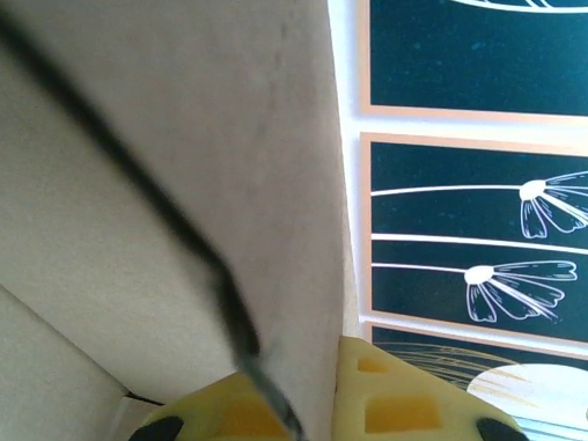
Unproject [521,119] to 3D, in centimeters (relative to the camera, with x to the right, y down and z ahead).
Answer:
(20.6, -9.1, 40.1)

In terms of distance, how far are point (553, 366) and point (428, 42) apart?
534mm

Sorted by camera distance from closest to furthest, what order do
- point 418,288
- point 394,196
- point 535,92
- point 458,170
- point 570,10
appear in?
point 570,10 < point 535,92 < point 458,170 < point 394,196 < point 418,288

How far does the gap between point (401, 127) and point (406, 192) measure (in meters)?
0.09

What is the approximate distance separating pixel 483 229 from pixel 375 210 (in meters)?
0.12

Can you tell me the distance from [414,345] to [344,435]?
2.293 feet

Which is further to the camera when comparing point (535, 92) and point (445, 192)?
point (445, 192)

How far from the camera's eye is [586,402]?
0.70m

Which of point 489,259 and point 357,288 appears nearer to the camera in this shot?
point 489,259

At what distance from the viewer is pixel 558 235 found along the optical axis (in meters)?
0.48

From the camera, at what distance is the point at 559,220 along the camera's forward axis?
0.47 meters

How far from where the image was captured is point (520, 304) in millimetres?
583

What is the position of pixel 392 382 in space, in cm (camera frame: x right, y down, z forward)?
(1.6, 2.6, 7.5)

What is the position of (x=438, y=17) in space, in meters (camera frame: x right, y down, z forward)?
(0.117, -0.164, 0.358)

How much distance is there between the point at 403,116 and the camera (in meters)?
0.43

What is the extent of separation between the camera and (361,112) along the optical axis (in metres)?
0.44

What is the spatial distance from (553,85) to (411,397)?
15.24 inches

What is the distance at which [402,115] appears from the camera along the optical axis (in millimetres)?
431

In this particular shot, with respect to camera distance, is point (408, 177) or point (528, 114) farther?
point (408, 177)

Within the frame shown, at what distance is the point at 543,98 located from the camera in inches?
15.01

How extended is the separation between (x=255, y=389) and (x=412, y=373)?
2.6 cm

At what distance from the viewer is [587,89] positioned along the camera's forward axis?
365 mm

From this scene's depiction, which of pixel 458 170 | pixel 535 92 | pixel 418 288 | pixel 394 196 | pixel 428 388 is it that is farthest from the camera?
pixel 418 288
